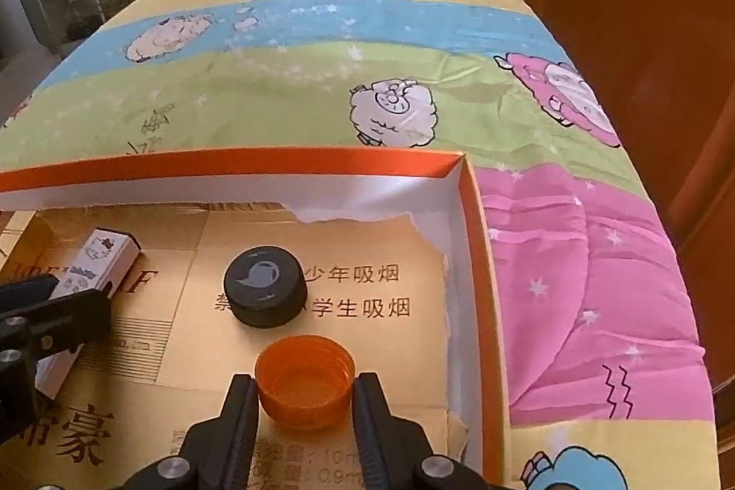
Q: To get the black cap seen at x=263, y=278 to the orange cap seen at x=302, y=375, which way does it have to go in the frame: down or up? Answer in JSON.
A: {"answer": "down"}
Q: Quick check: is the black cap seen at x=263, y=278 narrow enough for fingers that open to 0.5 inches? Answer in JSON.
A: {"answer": false}
